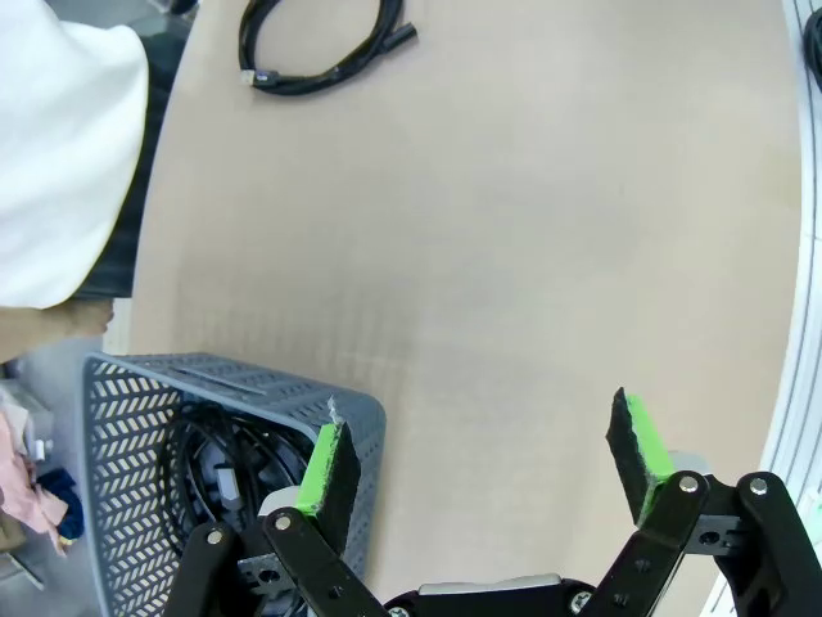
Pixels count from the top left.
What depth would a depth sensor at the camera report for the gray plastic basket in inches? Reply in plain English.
Its depth is about 13.3 inches.
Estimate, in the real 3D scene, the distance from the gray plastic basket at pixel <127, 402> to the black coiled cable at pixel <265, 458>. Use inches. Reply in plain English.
~5.1 inches
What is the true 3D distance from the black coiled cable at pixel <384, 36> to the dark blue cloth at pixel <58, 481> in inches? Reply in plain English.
Close to 95.8 inches.
